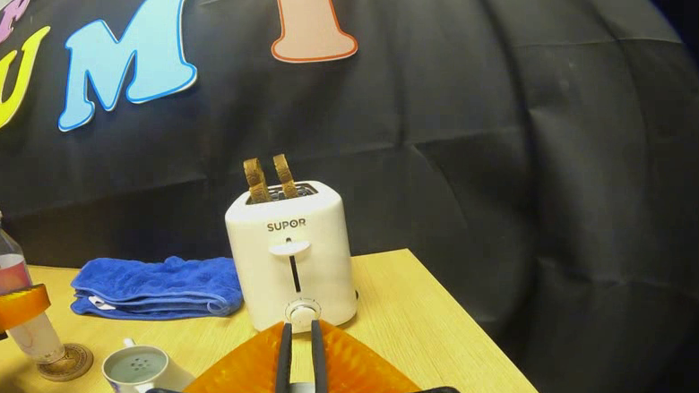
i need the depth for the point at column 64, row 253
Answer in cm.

39.6

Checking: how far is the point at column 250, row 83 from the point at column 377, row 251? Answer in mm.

411

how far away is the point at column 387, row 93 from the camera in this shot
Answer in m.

0.494

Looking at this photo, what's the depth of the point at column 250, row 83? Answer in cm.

43.8

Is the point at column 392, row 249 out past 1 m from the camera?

No

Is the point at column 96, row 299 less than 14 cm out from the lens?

No

